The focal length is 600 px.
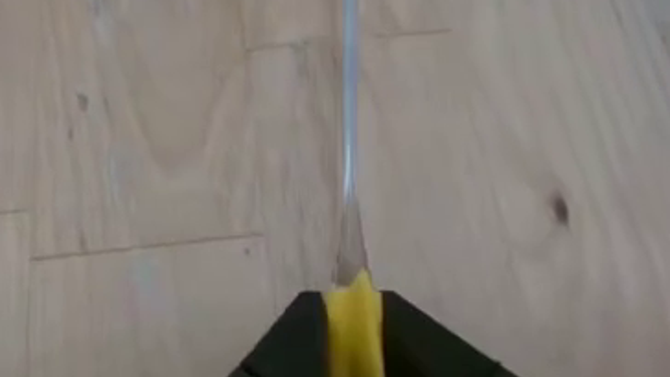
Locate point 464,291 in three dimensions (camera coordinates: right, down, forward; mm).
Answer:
(23, 18, 106)

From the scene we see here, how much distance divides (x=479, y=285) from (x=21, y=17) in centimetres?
10.6

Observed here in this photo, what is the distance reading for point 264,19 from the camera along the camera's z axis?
0.405 ft

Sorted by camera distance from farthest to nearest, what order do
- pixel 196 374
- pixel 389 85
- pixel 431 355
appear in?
pixel 389 85 → pixel 196 374 → pixel 431 355

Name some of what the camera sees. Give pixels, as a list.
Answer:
- yellow spatula (352,363)

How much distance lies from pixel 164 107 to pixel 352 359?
0.196 feet

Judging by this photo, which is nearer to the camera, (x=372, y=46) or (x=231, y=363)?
(x=231, y=363)

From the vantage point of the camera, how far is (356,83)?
4.70 inches

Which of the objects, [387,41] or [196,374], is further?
[387,41]

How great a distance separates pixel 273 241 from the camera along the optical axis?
0.107 metres

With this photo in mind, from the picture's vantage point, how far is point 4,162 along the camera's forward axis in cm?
10.9

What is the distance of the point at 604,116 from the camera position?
12.1 centimetres

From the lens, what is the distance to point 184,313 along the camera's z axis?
101 millimetres

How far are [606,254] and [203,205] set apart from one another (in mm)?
74

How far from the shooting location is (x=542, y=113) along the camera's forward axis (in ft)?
0.393

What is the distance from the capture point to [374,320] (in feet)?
0.313

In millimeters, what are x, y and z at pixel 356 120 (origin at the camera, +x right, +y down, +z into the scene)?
(4, -13, 117)

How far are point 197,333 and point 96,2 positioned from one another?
0.073 m
